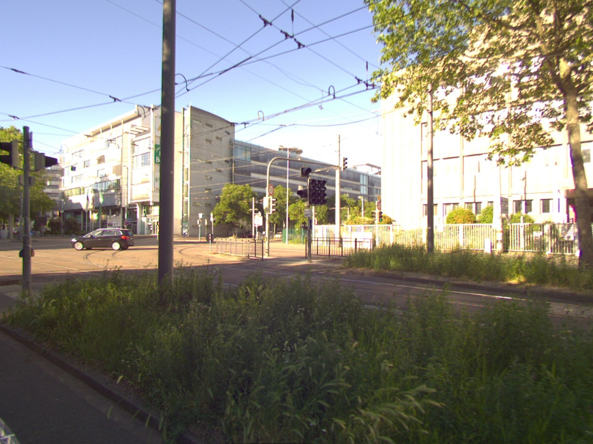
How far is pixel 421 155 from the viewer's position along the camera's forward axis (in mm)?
46895

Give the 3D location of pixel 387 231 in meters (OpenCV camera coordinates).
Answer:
(8.68, 0.83, 36.27)

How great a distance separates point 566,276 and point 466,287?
280 cm

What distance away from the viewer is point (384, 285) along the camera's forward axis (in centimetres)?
1026

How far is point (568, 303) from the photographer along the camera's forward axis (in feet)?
26.9

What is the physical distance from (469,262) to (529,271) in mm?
1568

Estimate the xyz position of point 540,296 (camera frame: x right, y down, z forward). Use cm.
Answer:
(552, 164, 882)

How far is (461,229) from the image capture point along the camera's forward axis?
90.9 feet

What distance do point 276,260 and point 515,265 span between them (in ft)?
32.0

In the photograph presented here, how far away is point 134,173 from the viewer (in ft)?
245

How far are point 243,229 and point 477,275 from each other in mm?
67314

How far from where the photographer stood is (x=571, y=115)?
1141cm

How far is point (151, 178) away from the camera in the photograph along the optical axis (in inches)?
2737

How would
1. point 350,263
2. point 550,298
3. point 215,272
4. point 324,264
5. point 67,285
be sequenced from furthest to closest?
point 324,264, point 350,263, point 215,272, point 67,285, point 550,298

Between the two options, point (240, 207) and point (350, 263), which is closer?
point (350, 263)

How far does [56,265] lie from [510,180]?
42.3m

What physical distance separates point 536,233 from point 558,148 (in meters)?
15.6

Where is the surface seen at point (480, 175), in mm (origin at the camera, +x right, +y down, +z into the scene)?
(20441, -5092, 42918)

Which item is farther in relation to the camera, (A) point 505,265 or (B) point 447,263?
(B) point 447,263

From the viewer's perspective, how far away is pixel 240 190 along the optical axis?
7263cm

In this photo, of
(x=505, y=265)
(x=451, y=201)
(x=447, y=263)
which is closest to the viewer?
(x=505, y=265)

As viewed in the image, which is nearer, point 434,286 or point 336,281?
point 434,286

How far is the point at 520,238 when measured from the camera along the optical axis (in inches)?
1020
